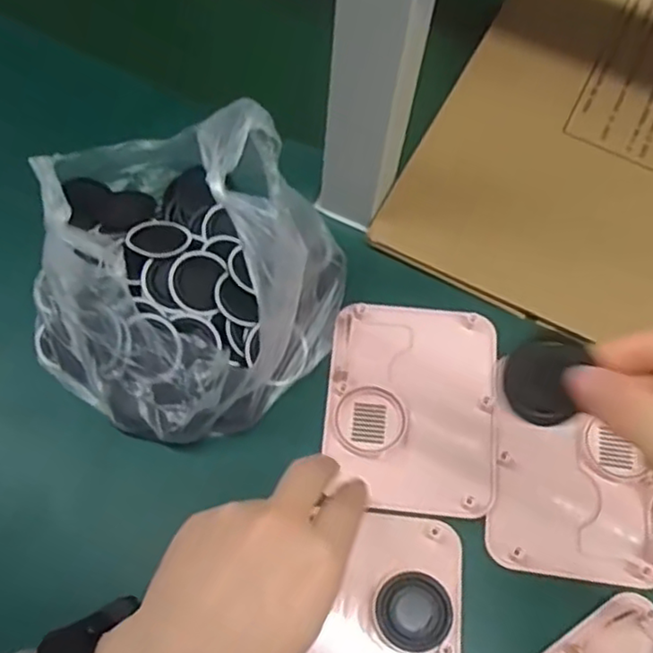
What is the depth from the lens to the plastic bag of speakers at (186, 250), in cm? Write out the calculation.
Opposite edges: (229, 104), (229, 436)
Physical span parallel to the image plane ≈ 18.0 cm
Span in the image = 436 - 104 = 332 px
Focal length ≈ 660 px
Distance from the camera = focal length · physical span / span in the image = 660 · 18.0 / 332 = 35.8 cm
